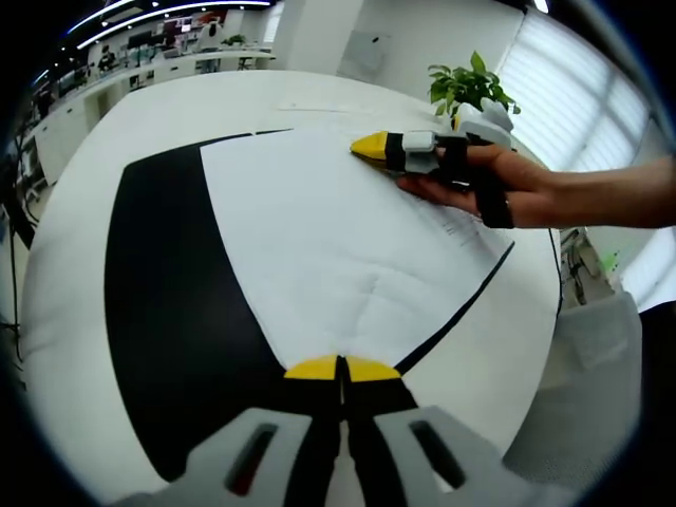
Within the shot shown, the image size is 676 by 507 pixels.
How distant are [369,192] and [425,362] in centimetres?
17.0

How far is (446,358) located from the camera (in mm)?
142

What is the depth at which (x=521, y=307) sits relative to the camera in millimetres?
203

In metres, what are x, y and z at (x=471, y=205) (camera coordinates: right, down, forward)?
(0.133, -0.049, 0.195)

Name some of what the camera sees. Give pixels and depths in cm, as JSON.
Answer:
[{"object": "blank page", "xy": [318, 233], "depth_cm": 17.5}, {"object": "potted plant", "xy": [470, 83], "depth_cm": 56.3}]

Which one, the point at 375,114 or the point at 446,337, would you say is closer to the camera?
the point at 446,337

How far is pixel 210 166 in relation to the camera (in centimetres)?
19.5

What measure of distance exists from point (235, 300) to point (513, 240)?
1.339 feet

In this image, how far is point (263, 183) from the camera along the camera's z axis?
197 millimetres

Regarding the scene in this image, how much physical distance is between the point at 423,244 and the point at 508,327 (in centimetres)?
13.6

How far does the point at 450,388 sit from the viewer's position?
5.03 inches

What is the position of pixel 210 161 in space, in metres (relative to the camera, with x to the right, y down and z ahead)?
(-0.144, -0.102, 0.201)

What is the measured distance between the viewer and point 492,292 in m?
0.202

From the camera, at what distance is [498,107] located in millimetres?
163

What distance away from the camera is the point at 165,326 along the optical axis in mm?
101

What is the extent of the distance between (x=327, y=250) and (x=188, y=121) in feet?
1.087

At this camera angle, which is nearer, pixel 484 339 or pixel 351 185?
pixel 484 339

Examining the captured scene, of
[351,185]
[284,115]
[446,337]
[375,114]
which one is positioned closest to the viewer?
[446,337]
